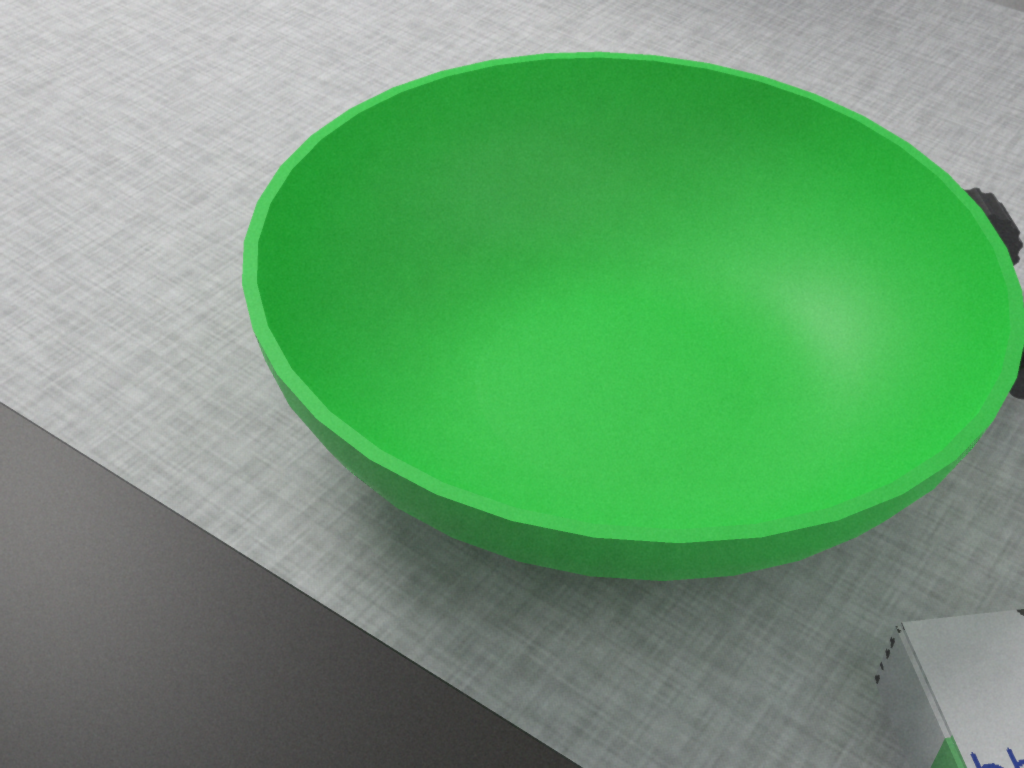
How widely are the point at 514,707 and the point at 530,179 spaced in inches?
5.84

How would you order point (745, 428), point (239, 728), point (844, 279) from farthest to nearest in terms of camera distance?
1. point (844, 279)
2. point (745, 428)
3. point (239, 728)

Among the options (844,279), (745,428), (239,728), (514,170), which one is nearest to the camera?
(239,728)

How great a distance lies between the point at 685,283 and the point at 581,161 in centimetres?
4.3

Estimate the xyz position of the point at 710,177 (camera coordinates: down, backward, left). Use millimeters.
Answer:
(-54, -338, -52)

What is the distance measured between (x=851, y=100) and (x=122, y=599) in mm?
289

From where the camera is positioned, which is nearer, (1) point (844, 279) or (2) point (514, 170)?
(1) point (844, 279)

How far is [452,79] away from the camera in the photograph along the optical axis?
32.5 centimetres

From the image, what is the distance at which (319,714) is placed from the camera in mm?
194

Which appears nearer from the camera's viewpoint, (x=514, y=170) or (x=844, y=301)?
(x=844, y=301)

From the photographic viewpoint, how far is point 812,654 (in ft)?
0.838

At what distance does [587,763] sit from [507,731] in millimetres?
48

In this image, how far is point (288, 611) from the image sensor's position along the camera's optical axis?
8.18 inches

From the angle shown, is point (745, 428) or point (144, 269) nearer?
point (745, 428)

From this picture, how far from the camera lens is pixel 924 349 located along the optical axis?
0.290m

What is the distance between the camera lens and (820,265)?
1.054 ft

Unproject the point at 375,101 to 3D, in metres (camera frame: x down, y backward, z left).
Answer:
(-0.068, -0.314, 0.033)

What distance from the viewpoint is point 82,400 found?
29.9 cm

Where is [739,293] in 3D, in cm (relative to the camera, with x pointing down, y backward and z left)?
(-2.3, -32.7, -5.7)

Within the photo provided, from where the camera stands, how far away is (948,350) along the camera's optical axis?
0.932ft

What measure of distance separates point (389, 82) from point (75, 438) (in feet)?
0.549

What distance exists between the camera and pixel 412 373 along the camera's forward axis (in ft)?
0.988

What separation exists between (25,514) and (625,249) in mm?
172
